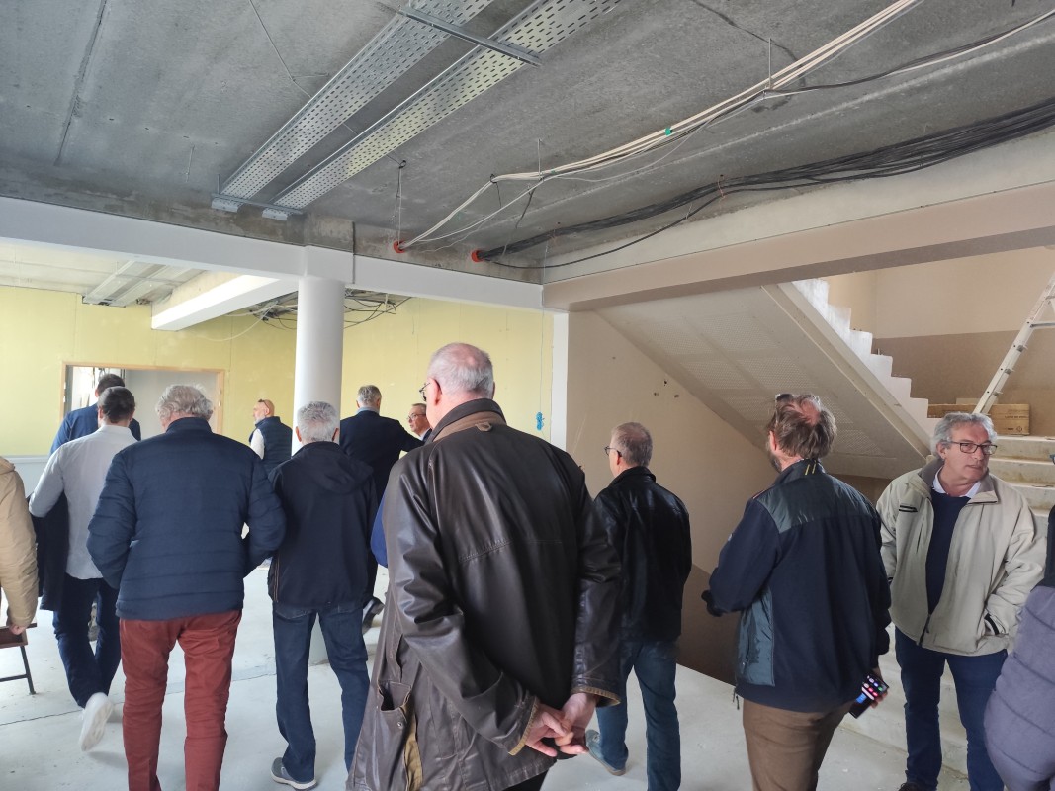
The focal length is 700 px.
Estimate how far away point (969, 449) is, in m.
2.744
